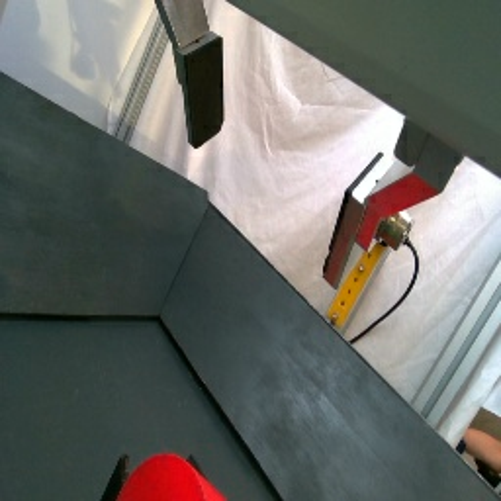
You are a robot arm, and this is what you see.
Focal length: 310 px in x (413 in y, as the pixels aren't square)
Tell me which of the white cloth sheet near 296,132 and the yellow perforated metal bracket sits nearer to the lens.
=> yellow perforated metal bracket
